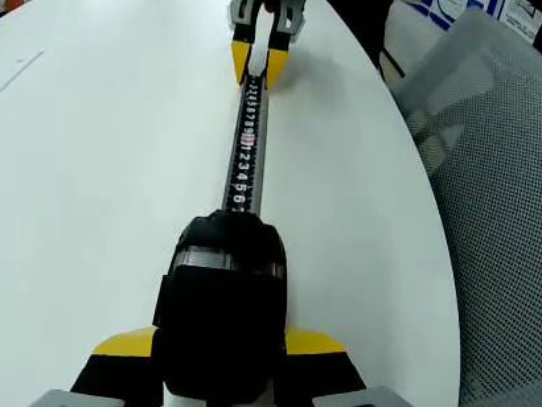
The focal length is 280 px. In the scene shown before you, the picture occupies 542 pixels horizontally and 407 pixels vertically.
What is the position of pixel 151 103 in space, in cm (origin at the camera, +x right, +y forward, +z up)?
(-12.4, 26.2, 10.5)

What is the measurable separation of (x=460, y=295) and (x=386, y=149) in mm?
174

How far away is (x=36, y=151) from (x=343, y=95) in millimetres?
358

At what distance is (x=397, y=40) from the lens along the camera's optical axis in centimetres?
213.3

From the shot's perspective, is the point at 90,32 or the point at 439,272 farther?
the point at 90,32

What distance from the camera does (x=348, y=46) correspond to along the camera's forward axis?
44.3 cm

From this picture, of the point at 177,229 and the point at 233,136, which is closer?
the point at 177,229

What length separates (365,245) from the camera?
0.211m

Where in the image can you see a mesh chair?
(525, 241)

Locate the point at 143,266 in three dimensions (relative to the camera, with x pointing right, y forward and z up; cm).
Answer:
(-8.4, 16.9, -4.3)

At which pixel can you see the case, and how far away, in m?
(222, 300), 0.082 m

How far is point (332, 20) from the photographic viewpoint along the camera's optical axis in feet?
1.779

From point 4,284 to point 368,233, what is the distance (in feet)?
0.947

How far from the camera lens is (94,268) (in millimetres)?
159

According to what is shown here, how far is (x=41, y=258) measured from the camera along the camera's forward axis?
5.97 inches

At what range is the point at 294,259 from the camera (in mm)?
194

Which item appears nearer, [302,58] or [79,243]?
[79,243]

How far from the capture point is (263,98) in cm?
28.0

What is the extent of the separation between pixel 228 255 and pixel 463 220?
0.290 m
